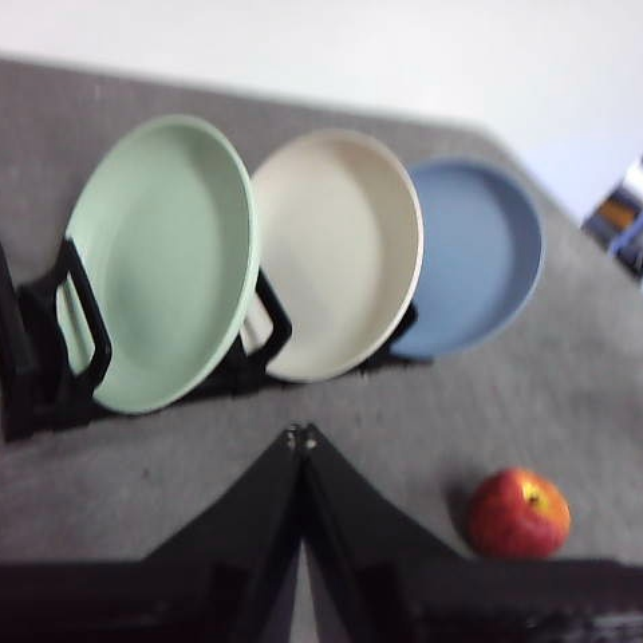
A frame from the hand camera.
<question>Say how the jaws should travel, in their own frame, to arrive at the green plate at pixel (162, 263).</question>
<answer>3.8 inches left, 1.5 inches down and 11.6 inches forward</answer>
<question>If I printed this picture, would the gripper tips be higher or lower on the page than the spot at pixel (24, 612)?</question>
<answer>higher</answer>
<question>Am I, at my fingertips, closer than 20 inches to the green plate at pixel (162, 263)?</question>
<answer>yes</answer>
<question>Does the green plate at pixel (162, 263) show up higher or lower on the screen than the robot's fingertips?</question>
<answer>higher</answer>
